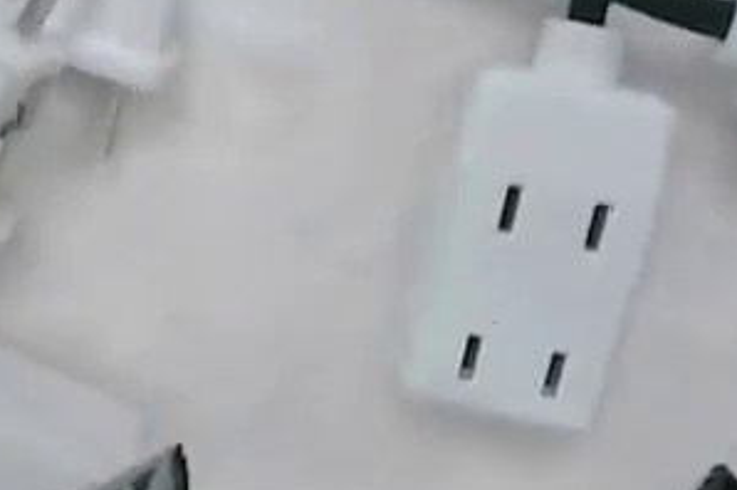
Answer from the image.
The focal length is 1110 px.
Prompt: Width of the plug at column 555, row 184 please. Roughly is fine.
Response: 3 centimetres or so.

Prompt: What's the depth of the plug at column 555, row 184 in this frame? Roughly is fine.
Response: 17 centimetres.

